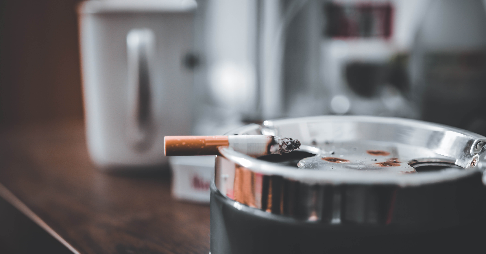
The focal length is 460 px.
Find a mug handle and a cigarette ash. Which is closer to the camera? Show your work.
Mug handle: at (140, 88), depth ≈ 32.8 cm
Cigarette ash: at (284, 145), depth ≈ 17.5 cm
Depths: 17.5 < 32.8
Answer: cigarette ash
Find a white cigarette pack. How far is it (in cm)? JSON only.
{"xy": [192, 177], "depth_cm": 28.0}
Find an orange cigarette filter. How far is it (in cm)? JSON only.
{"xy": [194, 145], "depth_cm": 16.0}
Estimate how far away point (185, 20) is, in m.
0.342
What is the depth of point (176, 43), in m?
0.344
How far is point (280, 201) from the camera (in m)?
0.142
